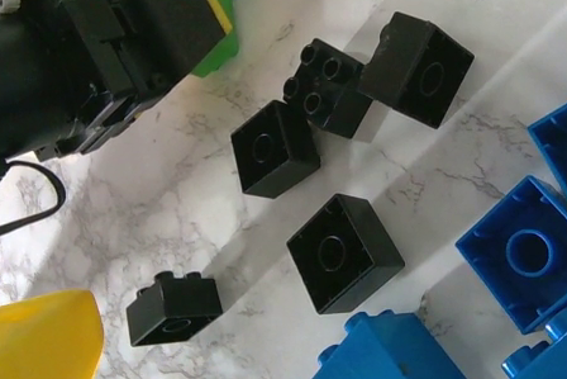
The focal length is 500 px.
- axial distance tip to the blue brick at [529, 250]: 4.7 centimetres
- remaining gripper advance to the blue lego at [389, 377]: 3.3 centimetres
- lateral correction for the blue brick at [529, 250]: right
- the blue lego at [389, 377] lateral displacement from the gripper axis: 1.3 centimetres to the right
